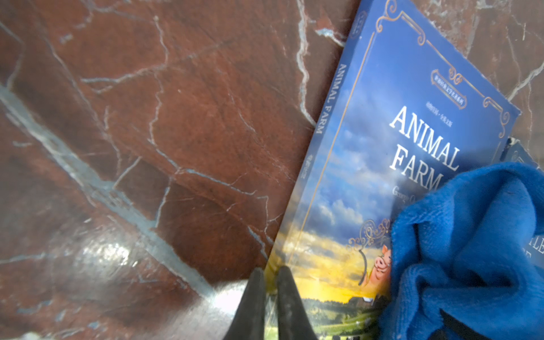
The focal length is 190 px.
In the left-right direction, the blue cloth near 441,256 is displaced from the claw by 3.9 in to the right.
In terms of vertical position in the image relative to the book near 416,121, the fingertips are further down.
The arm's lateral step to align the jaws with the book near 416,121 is 3.5 in to the right.
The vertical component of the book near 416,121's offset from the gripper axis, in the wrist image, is 2.4 in up.
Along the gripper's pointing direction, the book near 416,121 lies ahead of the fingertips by 2.1 in.
